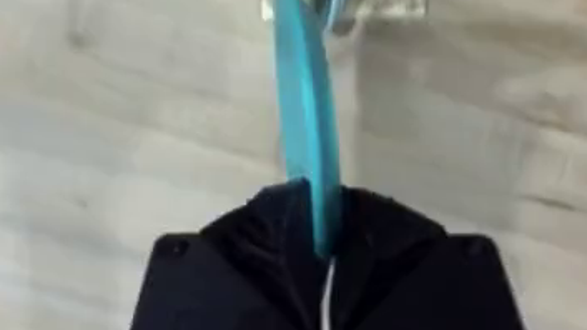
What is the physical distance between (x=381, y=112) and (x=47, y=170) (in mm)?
280

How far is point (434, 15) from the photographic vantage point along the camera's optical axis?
1.566 feet

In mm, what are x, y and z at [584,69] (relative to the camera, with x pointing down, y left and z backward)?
(-77, -233, -477)

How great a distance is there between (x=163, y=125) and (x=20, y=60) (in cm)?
12.6

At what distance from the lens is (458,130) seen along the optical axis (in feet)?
1.608

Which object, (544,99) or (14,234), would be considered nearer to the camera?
(544,99)

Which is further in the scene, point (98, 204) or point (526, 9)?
point (98, 204)

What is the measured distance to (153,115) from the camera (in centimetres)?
50.2

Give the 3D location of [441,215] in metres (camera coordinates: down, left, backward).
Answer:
(0.042, -0.123, -0.501)

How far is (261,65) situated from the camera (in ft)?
1.609

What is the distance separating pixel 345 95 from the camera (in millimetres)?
491

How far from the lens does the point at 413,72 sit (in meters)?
0.485

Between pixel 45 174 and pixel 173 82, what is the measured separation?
13.3 centimetres

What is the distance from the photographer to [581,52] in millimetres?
475

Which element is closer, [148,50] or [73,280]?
[148,50]

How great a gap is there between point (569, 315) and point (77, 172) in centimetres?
43.0

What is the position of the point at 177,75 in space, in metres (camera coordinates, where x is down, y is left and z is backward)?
(-0.072, 0.094, -0.496)

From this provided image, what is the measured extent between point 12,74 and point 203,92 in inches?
6.14

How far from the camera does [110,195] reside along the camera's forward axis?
51.4 centimetres

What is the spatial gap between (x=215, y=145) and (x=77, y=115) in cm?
11.5

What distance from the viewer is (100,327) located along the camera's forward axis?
0.531m
